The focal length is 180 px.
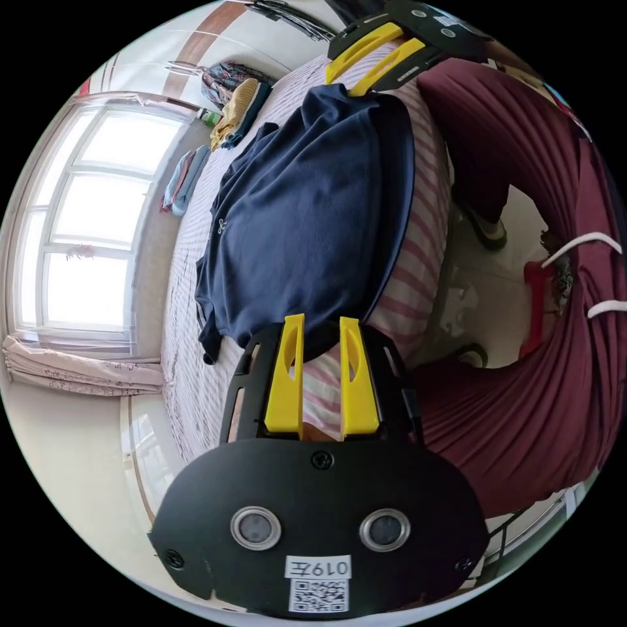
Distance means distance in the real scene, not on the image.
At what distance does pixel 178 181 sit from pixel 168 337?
1.15 m

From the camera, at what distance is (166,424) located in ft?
3.29

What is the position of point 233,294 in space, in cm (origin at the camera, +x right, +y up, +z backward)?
(-15.0, 4.4, -30.9)

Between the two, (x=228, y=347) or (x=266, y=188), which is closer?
(x=266, y=188)

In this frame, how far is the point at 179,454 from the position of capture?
820mm

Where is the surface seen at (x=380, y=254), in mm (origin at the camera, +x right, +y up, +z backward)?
(61, 62, -165)

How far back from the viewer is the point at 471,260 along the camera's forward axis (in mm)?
495

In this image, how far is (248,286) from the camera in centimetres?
28.4

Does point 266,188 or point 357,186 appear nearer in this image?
point 357,186

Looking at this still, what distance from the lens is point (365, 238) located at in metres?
0.16

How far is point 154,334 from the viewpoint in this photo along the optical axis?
1.36 metres

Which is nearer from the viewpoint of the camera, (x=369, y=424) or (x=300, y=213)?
(x=369, y=424)

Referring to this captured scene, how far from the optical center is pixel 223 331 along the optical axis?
35.0 cm

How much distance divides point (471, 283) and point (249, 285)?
0.70 m

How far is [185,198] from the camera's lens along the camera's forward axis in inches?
38.45

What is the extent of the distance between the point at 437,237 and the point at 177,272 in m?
1.21

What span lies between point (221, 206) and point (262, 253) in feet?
0.91

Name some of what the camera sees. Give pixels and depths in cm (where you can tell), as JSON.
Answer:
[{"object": "pink-striped bed", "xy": [418, 261], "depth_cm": 17.9}, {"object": "dark blue short-sleeve shirt", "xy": [306, 209], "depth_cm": 19.4}, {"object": "pale floor", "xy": [483, 294]}, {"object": "window", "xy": [85, 222]}]
